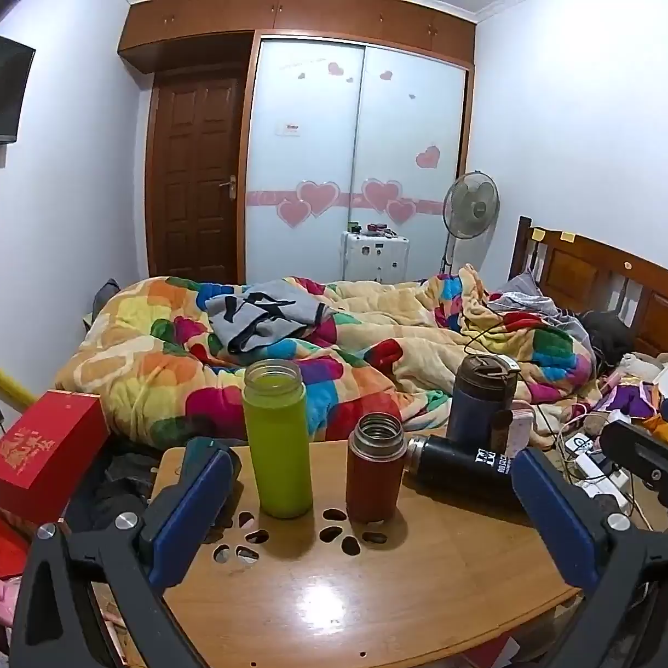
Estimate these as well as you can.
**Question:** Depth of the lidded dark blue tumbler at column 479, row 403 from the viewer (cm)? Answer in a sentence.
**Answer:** The lidded dark blue tumbler at column 479, row 403 appears at a camera distance of 40.1 centimeters.

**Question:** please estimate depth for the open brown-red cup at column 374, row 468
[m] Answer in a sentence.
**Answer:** The open brown-red cup at column 374, row 468 is at a depth of 0.317 meters.

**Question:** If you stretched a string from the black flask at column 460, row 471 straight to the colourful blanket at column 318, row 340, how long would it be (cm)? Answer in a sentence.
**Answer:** The distance of the black flask at column 460, row 471 from the colourful blanket at column 318, row 340 is about 60.6 centimeters.

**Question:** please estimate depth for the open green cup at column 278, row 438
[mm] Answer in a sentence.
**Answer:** The camera is separated from the open green cup at column 278, row 438 by 299 millimeters.

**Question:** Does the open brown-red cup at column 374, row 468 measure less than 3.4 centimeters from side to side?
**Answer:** Nope

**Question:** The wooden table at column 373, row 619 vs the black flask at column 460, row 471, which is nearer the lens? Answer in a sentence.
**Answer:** For the wooden table at column 373, row 619 versus the black flask at column 460, row 471, closer to the camera is the wooden table.

